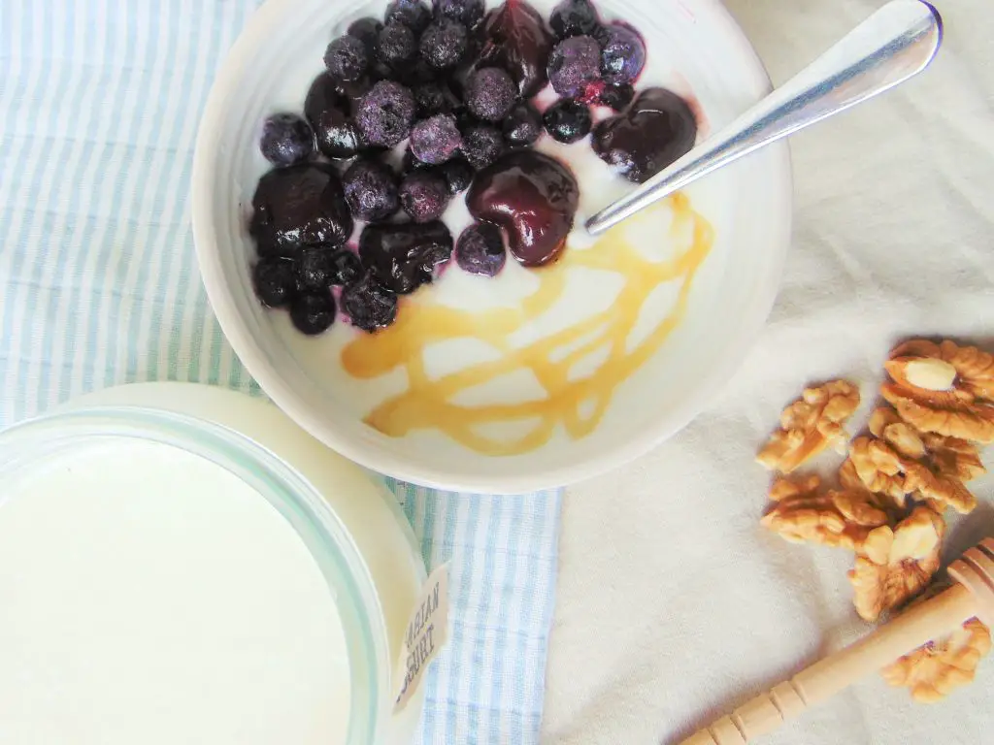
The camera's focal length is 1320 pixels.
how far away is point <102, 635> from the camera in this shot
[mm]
Maybe 290 millimeters.
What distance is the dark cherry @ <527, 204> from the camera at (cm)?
I'd estimate 28.4 centimeters.
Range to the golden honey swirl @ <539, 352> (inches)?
Somewhere near 11.8 inches.
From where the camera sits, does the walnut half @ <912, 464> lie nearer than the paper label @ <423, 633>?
no
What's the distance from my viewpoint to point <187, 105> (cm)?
34.5 centimeters.
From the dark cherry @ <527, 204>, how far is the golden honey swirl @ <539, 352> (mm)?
My estimate is 35 millimeters.
